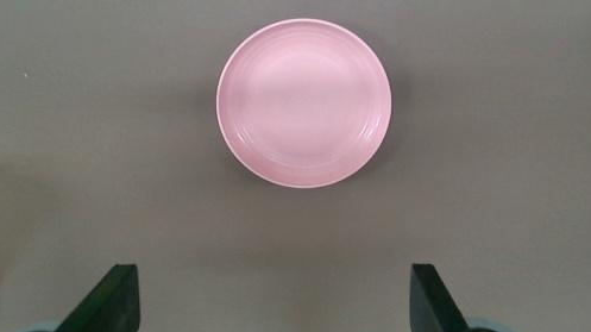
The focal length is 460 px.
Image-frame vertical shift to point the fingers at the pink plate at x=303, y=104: up
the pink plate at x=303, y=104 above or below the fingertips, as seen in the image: above
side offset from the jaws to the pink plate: 0.9 centimeters to the right
